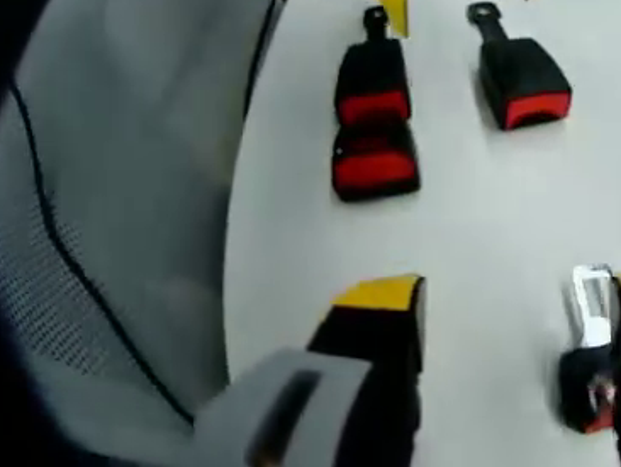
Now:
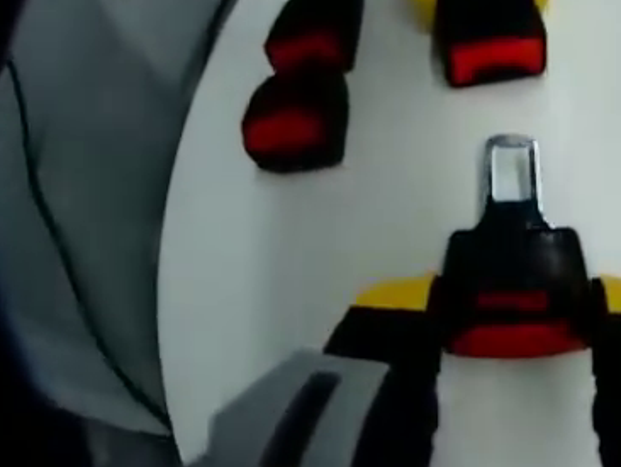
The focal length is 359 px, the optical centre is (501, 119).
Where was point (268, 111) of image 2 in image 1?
[359, 154]
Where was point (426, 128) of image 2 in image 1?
[485, 163]
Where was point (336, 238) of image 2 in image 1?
[427, 255]
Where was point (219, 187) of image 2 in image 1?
[292, 227]
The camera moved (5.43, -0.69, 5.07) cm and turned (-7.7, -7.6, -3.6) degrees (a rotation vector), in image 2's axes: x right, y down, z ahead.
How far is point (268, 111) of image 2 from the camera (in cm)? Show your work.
In image 1: (359, 154)
Lens distortion: too large to triangulate
Estimated depth ≈ 13.8 cm
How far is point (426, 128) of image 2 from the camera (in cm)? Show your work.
In image 1: (485, 163)
Lens distortion: small
Corrected for the turn = (485, 163) rotated by (7.7, 7.6, 3.6) degrees = (531, 115)
Disparity in x = 531 - 426 = 105 px
Pixels from centre = 531 - 501 = 30 px
Depth = (focal length · move right - pixels from centre · move ahead) / disparity = (359 · 5.43 - 30 · 5.07) / 105 = (1949.37 - 152.1) / 105 = 1797.27 / 105 = 17.1 cm
